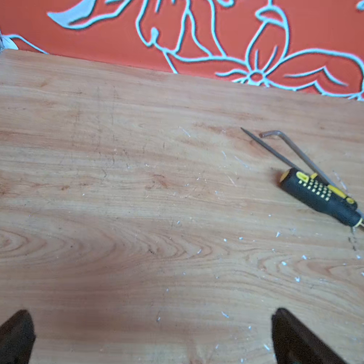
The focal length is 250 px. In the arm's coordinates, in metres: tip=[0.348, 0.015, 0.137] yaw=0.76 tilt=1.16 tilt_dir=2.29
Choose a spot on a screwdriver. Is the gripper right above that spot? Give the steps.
Screwdriver: at (321, 196)
Where the gripper would land: (135, 362)
Offset right in the picture ≈ 0.213 m
Offset up in the picture ≈ 0.148 m
Picture right, in the arm's axes = (cos(yaw), sin(yaw)) = (cos(0.76), sin(0.76)) = (0.725, 0.689)
Picture up, in the arm's axes = (-sin(yaw), cos(yaw)) = (-0.689, 0.725)
Move = offset right * picture right + offset up * picture up = 0.213 * (0.725, 0.689) + 0.148 * (-0.689, 0.725) = (0.052, 0.254) m
Goal = tip + move = (0.348, 0.015) + (0.052, 0.254) = (0.400, 0.269) m
Distance to move = sqrt(0.052^2 + 0.254^2) = 0.259 m
Lined up (within 0.02 m)? 0.259 >= 0.02, so no
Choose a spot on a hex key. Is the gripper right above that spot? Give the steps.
Hex key: at (298, 152)
Where the gripper would land: (135, 362)
Offset right in the picture ≈ 0.234 m
Offset up in the picture ≈ 0.238 m
Picture right, in the arm's axes = (cos(yaw), sin(yaw)) = (cos(0.76), sin(0.76)) = (0.725, 0.689)
Picture up, in the arm's axes = (-sin(yaw), cos(yaw)) = (-0.689, 0.725)
Move = offset right * picture right + offset up * picture up = 0.234 * (0.725, 0.689) + 0.238 * (-0.689, 0.725) = (0.006, 0.334) m
Goal = tip + move = (0.348, 0.015) + (0.006, 0.334) = (0.354, 0.349) m
Distance to move = sqrt(0.006^2 + 0.334^2) = 0.334 m
Lined up (within 0.02 m)? 0.334 >= 0.02, so no
